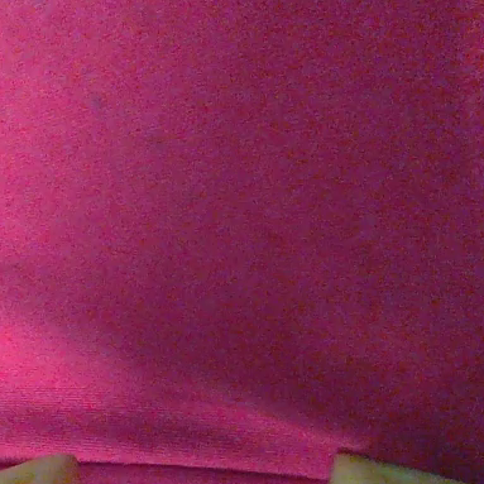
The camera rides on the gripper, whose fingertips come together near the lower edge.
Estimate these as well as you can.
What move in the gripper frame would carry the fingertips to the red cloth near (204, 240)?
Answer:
left by 1 millimeter / up by 41 millimeters / forward by 18 millimeters
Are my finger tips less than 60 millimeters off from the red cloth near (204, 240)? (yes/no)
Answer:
yes
